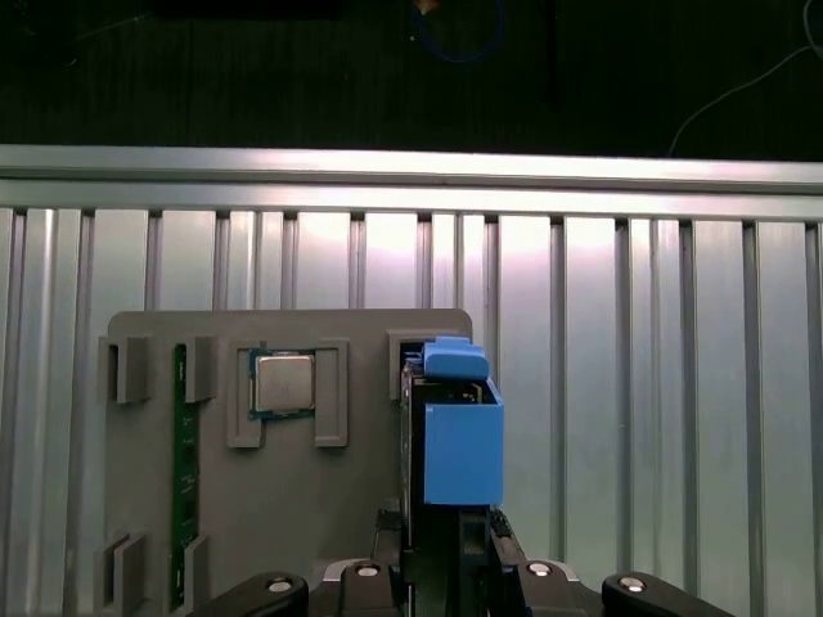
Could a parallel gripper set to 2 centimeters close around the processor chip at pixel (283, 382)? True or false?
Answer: false
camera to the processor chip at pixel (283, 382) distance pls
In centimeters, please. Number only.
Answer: 27.6
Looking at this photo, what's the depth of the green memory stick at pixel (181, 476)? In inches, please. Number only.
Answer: 10.3
